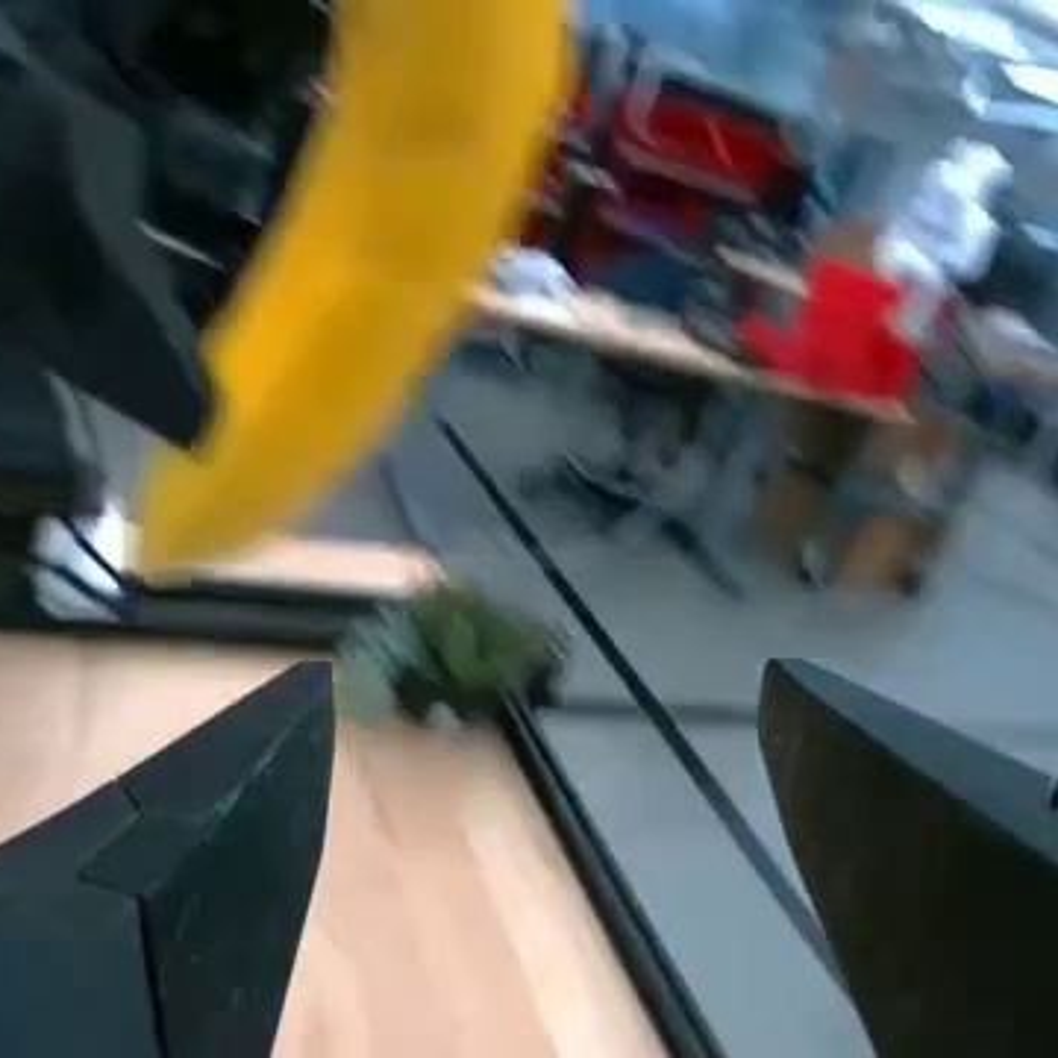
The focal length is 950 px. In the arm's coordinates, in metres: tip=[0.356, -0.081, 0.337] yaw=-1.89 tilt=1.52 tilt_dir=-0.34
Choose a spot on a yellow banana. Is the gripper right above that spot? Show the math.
Yellow banana: at (421, 163)
Spot straight below the gripper: below the picture
Error right in the picture ≈ -0.030 m
Error up in the picture ≈ 0.070 m
Picture right, in the arm's axes = (cos(yaw), sin(yaw)) = (cos(-1.89), sin(-1.89)) = (-0.314, -0.949)
Picture up, in the arm's axes = (-sin(yaw), cos(yaw)) = (0.949, -0.314)
Move = error right × picture right + error up × picture up = -0.030 × (-0.314, -0.949) + 0.070 × (0.949, -0.314) = (0.076, 0.006) m
Goal = tip + move = (0.356, -0.081) + (0.076, 0.006) = (0.432, -0.075) m
Distance to move = √(0.076² + 0.006²) = 0.076 m
Lined up (within 0.02 m)? 0.076 ≥ 0.02, so no
